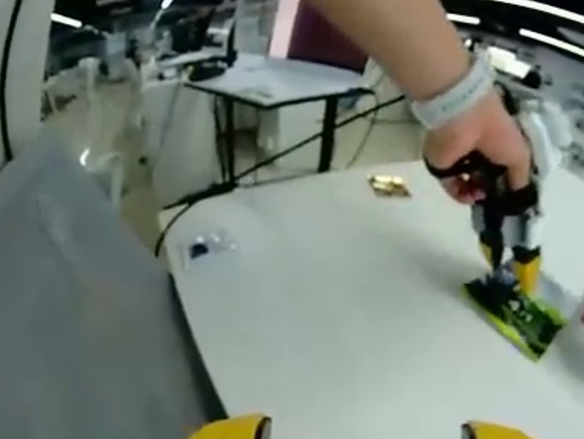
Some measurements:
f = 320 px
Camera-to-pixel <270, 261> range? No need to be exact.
About 349 mm from the camera.
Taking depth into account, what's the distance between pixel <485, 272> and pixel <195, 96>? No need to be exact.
I'd say 1574 mm.
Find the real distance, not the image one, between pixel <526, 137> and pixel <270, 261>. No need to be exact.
It's about 284 mm.
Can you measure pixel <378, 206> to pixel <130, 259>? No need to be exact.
~334 mm
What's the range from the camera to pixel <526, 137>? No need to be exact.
I'd say 224 mm.
